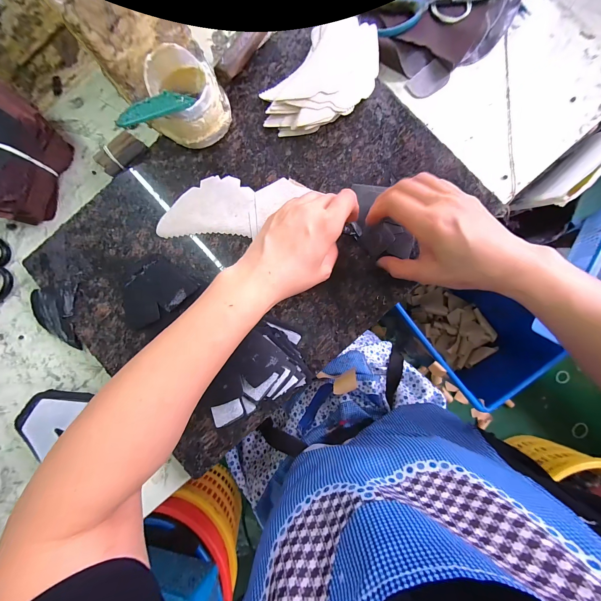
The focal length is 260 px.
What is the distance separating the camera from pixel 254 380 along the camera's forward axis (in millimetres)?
259

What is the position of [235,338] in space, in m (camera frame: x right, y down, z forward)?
(-0.053, 0.031, 0.210)

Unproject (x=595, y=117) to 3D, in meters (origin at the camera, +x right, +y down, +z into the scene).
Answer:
(0.378, -0.235, 0.331)

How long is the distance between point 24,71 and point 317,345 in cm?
52.1

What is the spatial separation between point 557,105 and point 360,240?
1.039 ft

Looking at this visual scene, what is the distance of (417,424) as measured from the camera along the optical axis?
0.325 metres

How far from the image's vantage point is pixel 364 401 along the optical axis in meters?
0.386

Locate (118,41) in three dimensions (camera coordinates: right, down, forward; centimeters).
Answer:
(-18.3, -26.0, 25.9)

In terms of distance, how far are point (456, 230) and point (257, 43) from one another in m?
0.334

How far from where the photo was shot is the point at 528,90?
334 mm

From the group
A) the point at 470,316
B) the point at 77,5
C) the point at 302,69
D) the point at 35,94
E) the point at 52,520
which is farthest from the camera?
the point at 470,316

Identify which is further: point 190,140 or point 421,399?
point 421,399

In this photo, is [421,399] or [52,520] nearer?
[52,520]

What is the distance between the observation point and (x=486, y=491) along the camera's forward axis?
0.178 meters

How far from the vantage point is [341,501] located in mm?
189

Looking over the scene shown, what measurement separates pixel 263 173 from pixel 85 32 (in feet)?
0.647

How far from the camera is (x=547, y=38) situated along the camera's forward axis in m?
0.336

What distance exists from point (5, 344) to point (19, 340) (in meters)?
0.018

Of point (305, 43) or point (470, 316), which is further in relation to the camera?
point (470, 316)

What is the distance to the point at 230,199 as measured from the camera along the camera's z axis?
0.320 metres

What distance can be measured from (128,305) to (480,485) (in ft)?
1.283

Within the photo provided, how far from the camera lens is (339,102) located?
30.6cm

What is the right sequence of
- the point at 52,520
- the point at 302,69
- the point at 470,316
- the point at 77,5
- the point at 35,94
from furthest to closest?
the point at 470,316 → the point at 35,94 → the point at 302,69 → the point at 77,5 → the point at 52,520
